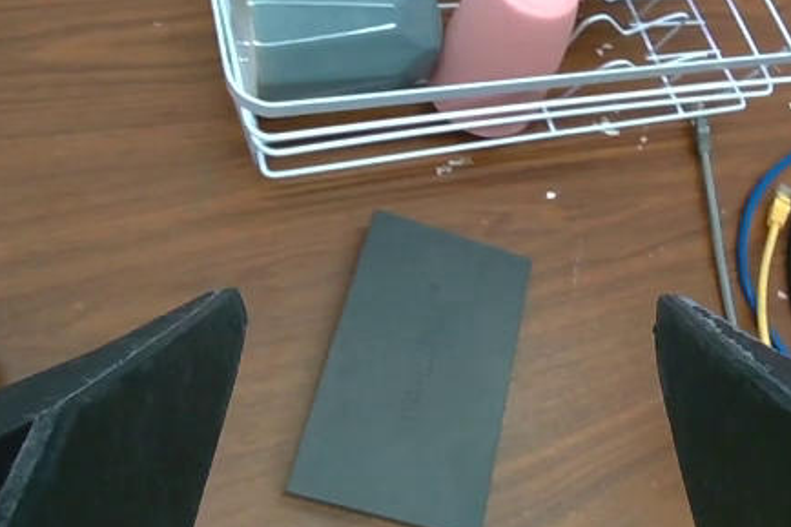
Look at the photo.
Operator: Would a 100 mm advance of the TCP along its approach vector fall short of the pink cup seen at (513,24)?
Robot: yes
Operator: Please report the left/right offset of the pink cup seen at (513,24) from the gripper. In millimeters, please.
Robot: 25 to the right
